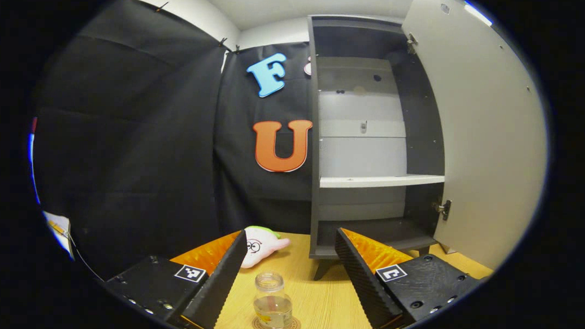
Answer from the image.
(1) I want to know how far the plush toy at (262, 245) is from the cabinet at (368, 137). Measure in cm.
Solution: ~57.1 centimetres.
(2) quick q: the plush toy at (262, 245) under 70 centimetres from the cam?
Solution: Yes.
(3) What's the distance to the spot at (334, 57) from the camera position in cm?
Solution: ~63.7 centimetres.
